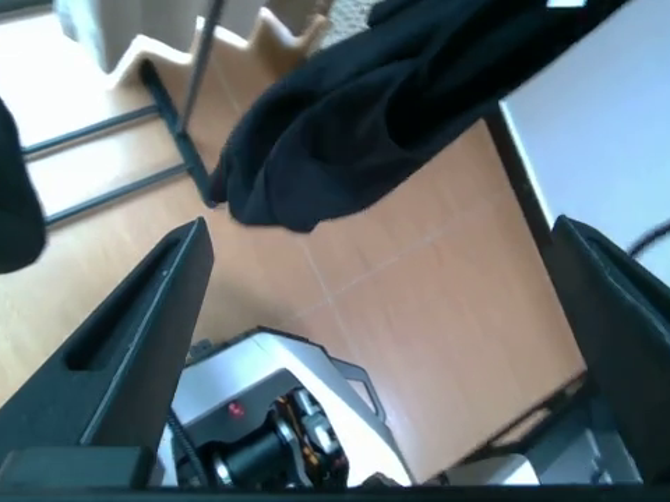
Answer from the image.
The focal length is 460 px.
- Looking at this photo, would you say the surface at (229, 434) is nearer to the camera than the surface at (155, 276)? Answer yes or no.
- no
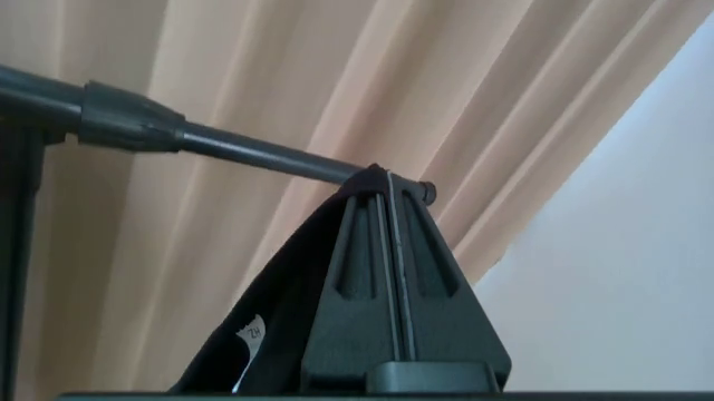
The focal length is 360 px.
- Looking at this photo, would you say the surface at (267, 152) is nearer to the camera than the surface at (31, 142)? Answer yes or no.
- no
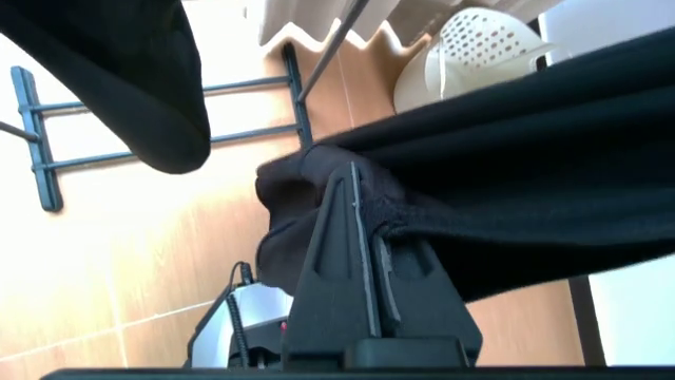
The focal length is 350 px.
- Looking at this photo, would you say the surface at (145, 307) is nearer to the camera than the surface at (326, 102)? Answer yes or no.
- yes
